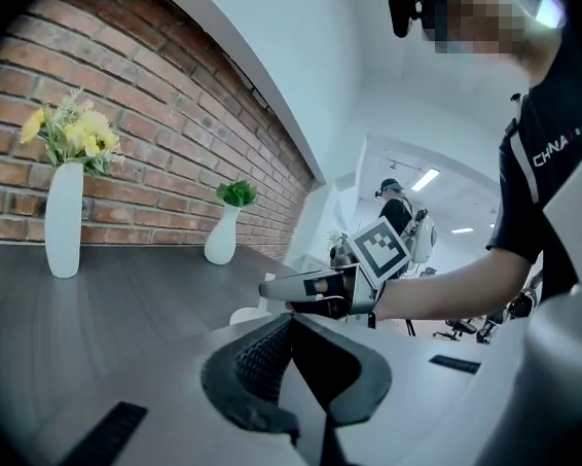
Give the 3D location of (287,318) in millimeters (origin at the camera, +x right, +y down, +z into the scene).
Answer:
(-2, 56, 94)

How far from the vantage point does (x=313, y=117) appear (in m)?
0.775

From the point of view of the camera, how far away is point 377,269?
6.11 inches

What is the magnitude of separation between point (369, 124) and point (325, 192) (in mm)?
907

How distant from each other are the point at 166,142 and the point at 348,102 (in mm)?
1602

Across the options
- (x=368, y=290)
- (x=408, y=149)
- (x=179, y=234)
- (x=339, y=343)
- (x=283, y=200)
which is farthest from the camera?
(x=408, y=149)

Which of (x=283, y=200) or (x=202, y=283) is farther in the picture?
(x=283, y=200)

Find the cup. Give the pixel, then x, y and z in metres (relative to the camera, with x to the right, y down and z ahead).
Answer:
[249, 313], at (-0.063, 0.121, 0.214)

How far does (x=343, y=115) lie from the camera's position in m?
1.234

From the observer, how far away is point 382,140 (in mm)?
1387

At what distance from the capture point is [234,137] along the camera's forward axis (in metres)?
0.562

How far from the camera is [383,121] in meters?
1.312

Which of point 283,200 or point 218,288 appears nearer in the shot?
point 218,288

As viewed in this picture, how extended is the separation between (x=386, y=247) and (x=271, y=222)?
94.2 centimetres

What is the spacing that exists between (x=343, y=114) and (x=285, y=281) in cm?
163.8

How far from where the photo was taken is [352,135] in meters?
1.380

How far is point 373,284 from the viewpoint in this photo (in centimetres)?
15.0

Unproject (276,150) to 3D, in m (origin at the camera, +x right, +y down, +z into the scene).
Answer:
(-0.084, -0.466, 0.823)
